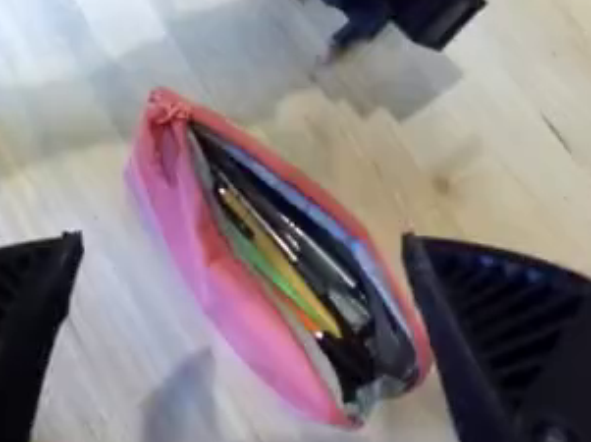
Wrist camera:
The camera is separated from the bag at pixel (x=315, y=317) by 42.2 cm.
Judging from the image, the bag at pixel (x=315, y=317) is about 21.8 cm long.
